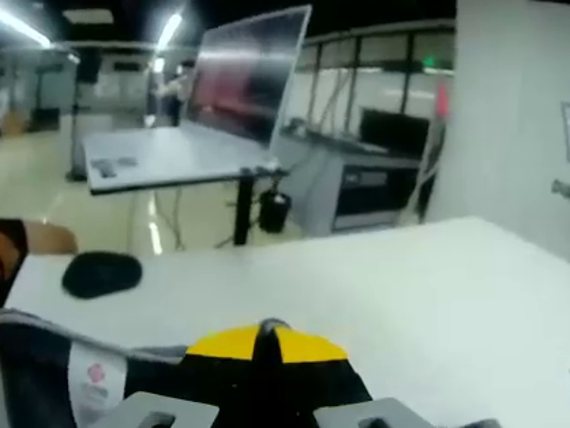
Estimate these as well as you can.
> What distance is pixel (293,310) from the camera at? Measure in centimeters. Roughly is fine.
32 centimeters.
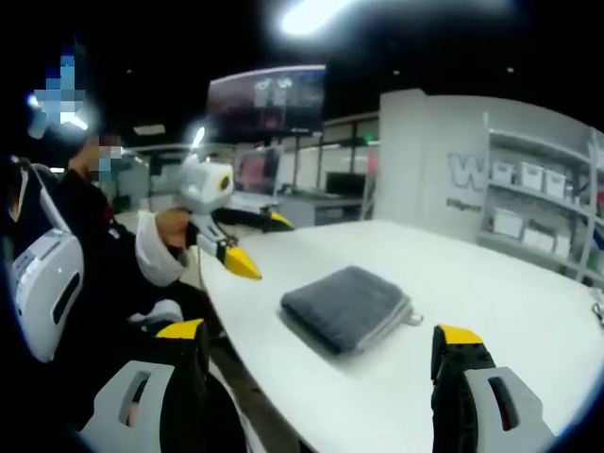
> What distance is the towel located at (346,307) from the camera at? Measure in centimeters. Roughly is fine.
30 centimeters.
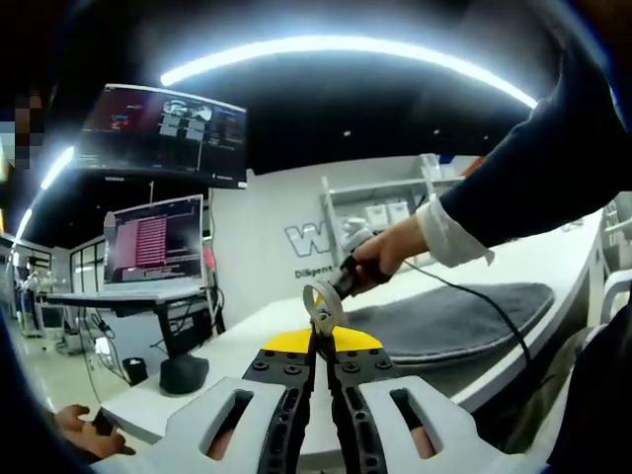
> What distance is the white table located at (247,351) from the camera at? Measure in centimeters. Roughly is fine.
32 centimeters.
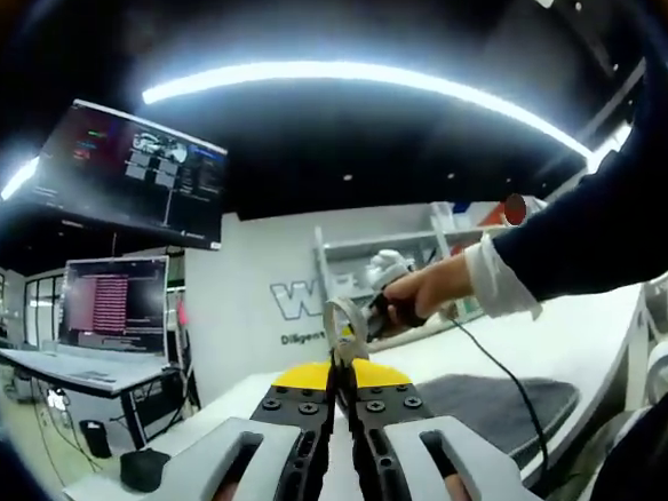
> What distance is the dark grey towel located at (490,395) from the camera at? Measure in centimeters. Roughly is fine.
26 centimeters.
